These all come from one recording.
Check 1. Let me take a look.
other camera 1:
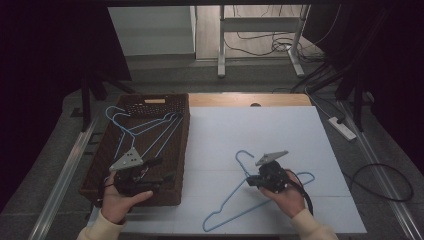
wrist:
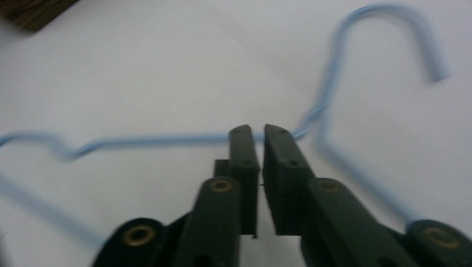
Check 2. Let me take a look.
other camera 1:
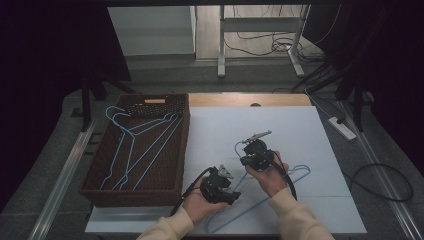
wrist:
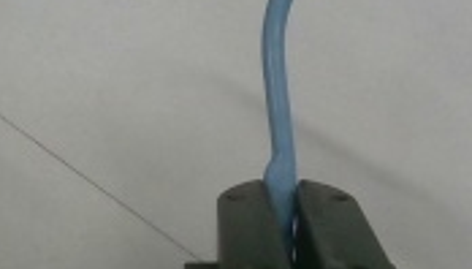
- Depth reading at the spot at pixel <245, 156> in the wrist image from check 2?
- about 16.6 cm
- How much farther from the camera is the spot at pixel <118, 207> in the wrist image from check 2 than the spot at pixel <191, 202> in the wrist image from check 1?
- 2.4 cm
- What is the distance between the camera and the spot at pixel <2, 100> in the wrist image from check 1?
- about 18.6 cm
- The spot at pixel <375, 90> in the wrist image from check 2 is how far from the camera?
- about 17.1 cm
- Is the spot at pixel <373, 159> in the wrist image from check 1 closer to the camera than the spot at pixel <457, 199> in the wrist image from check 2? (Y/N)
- Y
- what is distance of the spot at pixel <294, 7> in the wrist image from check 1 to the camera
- about 17.1 cm
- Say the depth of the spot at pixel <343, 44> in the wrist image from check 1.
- about 15.6 cm
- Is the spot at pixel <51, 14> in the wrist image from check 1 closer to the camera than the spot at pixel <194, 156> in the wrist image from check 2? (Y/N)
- N
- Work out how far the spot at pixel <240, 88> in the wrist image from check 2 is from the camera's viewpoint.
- about 17.4 cm
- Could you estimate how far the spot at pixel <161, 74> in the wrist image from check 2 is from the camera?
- about 17.6 cm
